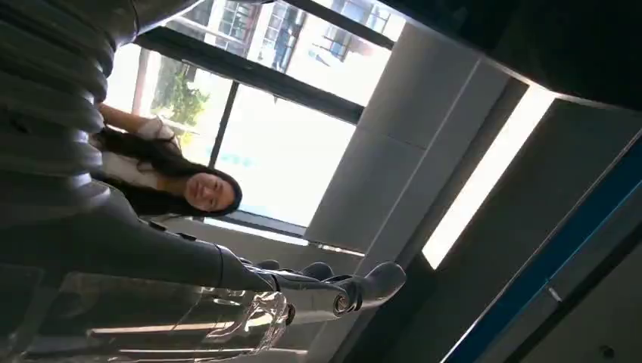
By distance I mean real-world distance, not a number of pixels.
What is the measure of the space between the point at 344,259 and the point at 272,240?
79.6 cm

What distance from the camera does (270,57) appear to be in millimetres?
2580

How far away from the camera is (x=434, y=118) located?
280.2 centimetres

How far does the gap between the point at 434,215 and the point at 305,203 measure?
1.28 m

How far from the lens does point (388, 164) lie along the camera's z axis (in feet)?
9.75

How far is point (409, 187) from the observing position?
10.225 feet

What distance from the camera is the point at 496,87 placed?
2.73m

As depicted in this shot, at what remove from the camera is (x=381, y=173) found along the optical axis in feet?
9.86

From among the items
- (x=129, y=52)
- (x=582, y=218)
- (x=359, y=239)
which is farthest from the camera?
(x=359, y=239)

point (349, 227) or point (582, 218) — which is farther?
point (349, 227)

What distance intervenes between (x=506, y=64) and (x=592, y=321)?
7.105ft

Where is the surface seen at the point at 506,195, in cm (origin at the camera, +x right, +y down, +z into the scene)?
(149.0, 9.3, 263.2)

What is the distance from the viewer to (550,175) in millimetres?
2322

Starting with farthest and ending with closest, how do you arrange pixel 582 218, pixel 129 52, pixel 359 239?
pixel 359 239, pixel 129 52, pixel 582 218

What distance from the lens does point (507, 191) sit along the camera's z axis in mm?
2625

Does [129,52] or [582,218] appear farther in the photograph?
[129,52]

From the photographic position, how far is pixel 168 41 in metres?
2.40

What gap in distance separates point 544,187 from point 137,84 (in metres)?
3.14

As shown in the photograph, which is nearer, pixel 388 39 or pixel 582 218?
pixel 582 218

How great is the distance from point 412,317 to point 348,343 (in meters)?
1.18

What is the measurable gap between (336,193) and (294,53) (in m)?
1.27

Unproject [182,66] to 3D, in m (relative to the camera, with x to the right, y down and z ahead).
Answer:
(-1.072, -0.907, 2.500)

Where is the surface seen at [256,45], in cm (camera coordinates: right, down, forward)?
(-50.7, -107.3, 252.7)
